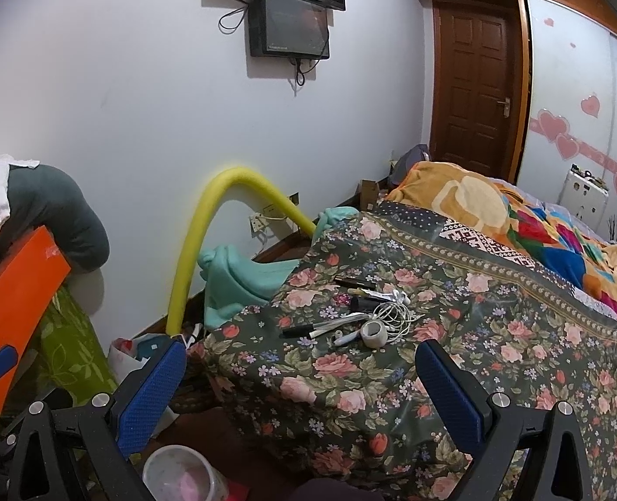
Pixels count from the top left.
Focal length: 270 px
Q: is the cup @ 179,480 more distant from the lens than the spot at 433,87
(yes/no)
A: No.
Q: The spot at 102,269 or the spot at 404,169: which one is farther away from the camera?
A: spot at 404,169
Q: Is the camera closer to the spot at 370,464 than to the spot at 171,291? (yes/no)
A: Yes.
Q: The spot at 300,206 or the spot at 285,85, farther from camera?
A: spot at 300,206
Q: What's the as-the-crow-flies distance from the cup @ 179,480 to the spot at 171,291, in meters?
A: 0.684
